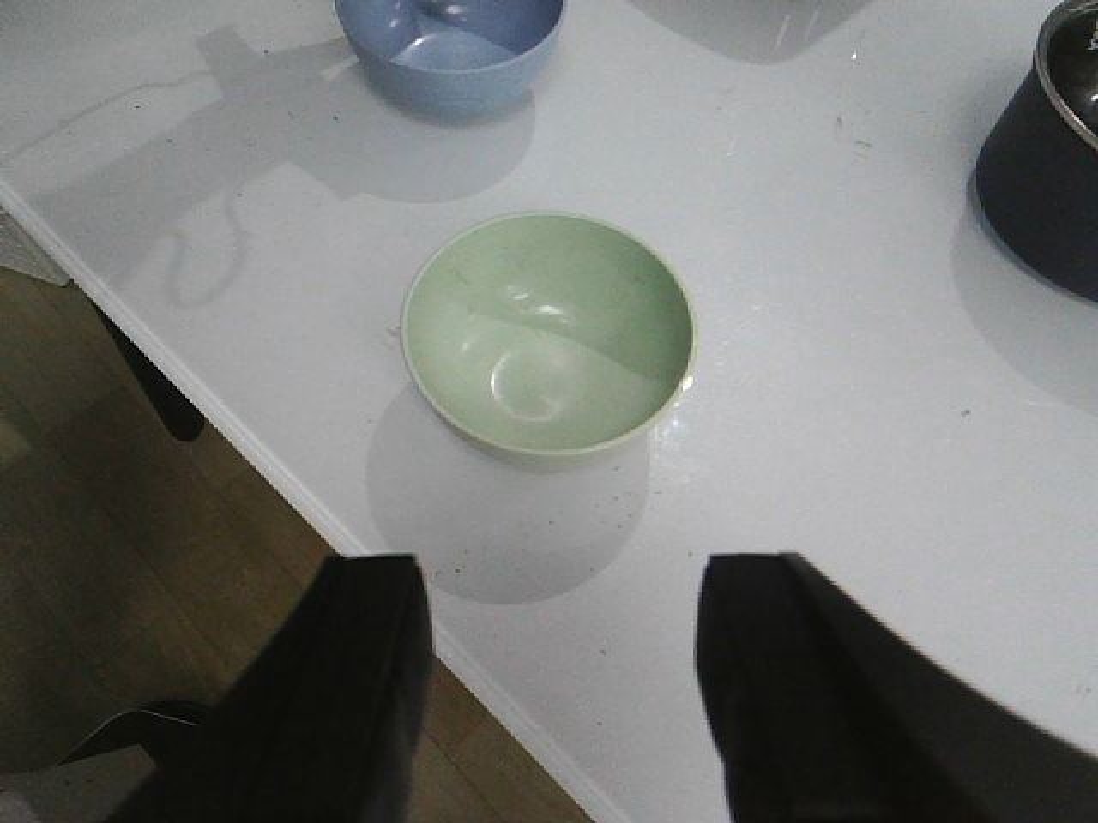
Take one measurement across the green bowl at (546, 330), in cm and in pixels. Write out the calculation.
Real span ≈ 12.4 cm
Edge pixels: (453, 240), (642, 429)
Apparent span = √((642 - 453)² + (429 - 240)²) = 267 px
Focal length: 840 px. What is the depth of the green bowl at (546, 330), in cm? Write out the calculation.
Distance = focal length × real span / apparent span = 840 × 12.4 / 267 = 39.0 cm
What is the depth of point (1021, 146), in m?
0.465
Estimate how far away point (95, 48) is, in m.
0.538
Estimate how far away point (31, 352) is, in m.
1.261
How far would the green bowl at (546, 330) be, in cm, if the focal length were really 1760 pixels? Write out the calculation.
Distance = focal length × real span / apparent span = 1760 × 12.4 / 267 = 81.7 cm
